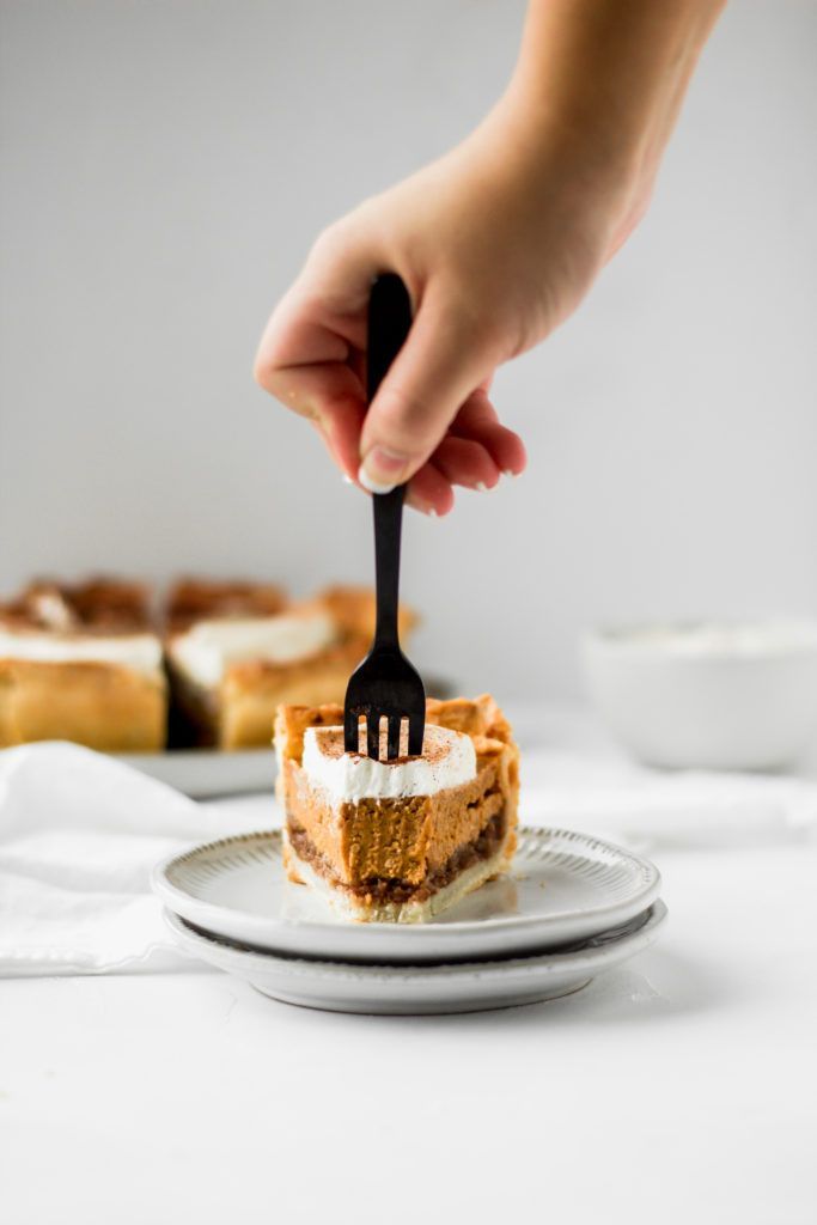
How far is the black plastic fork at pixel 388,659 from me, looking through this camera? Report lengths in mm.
693 millimeters

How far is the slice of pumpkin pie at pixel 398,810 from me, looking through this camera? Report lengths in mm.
672 millimeters

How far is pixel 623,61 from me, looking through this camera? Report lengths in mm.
625 millimeters

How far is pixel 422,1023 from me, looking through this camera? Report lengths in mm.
634 millimeters

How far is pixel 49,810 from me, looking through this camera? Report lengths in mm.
849 millimeters

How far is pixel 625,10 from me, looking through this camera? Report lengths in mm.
620 millimeters

